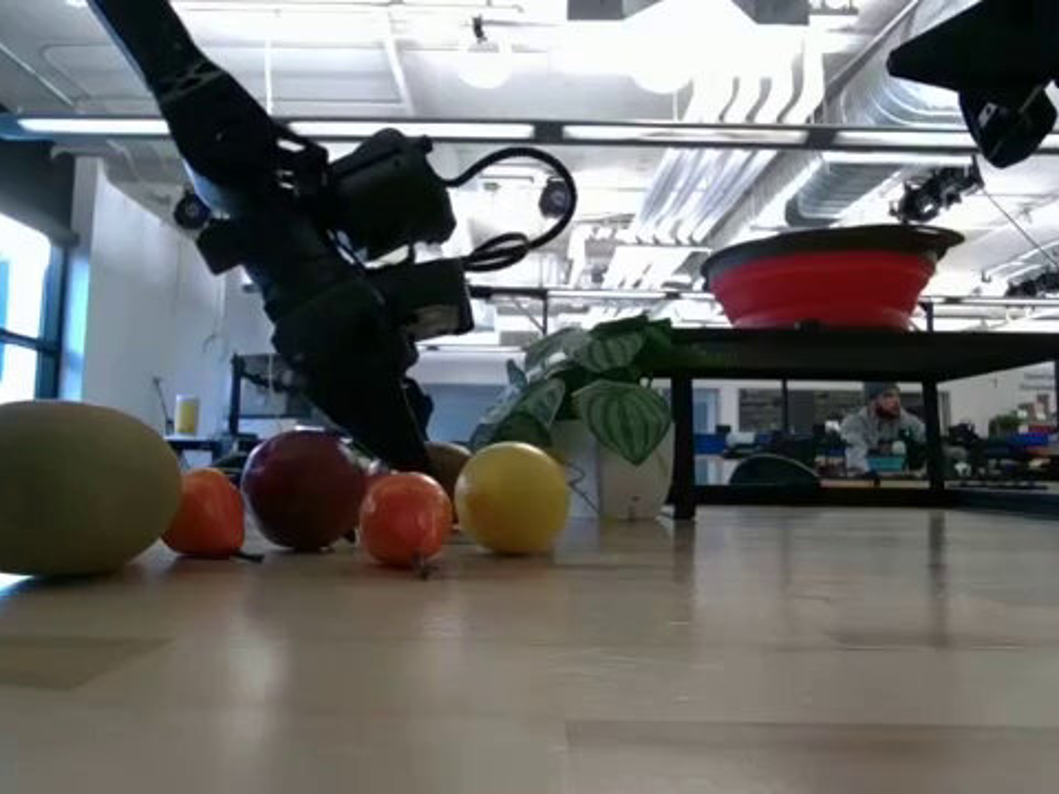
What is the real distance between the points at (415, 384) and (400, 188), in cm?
13.3
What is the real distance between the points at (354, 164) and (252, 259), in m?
0.091
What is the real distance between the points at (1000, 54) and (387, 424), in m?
0.369
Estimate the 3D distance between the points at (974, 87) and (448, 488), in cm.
37.3
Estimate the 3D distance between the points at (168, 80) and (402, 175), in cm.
14.5
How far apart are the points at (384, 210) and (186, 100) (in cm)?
12.8
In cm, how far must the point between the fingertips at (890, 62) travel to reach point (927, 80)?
2.3
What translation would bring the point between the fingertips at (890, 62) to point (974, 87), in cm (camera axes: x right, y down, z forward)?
4.4, 1.5, -0.4
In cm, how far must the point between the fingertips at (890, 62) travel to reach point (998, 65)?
5.2
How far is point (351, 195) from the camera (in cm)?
44.1
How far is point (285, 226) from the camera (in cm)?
42.9
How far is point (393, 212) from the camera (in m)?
0.449
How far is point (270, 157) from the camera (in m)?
0.420
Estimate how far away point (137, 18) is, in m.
0.428
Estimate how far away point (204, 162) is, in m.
0.418
